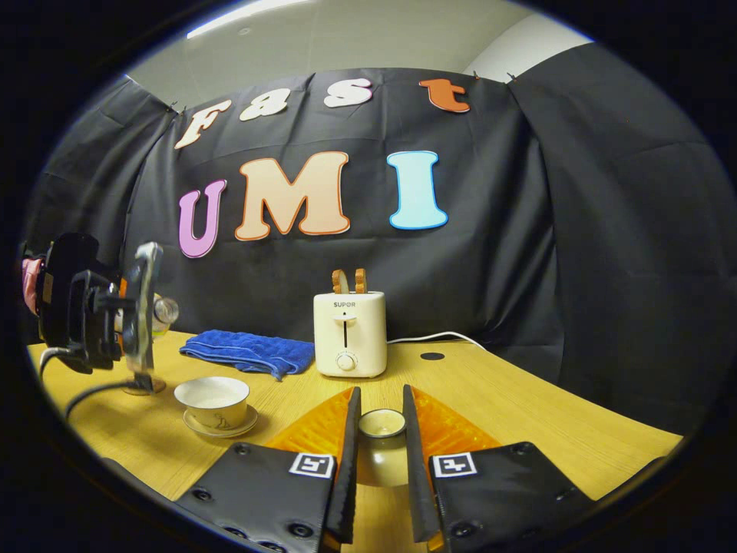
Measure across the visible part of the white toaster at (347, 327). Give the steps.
Real span ≈ 13.4 cm
Edges: (314, 328), (386, 326)
Apparent span = √((386 - 314)² + (328 - 326)²) = 72 px
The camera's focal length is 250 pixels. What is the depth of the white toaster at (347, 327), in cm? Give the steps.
Distance = focal length · real span / apparent span = 250 · 13.4 / 72 = 46.5 cm
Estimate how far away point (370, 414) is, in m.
0.118
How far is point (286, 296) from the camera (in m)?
0.760
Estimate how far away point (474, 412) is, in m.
0.280
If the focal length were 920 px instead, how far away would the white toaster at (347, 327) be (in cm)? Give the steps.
Distance = focal length · real span / apparent span = 920 · 13.4 / 72 = 171.2 cm
